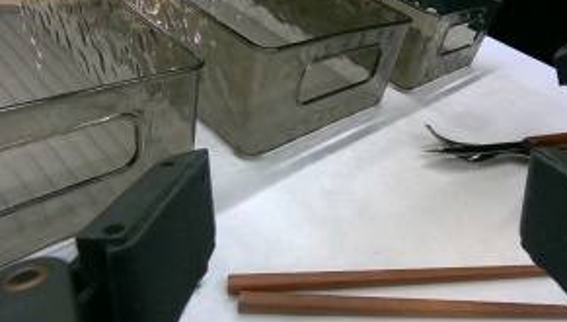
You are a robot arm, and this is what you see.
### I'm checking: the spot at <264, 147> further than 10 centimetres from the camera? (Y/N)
Y

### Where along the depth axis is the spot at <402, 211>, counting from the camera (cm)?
26 centimetres

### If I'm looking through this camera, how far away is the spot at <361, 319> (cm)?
20 centimetres

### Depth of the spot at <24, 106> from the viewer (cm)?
15 centimetres

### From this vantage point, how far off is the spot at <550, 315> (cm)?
21 centimetres

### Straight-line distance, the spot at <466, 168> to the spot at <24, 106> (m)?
0.27 metres

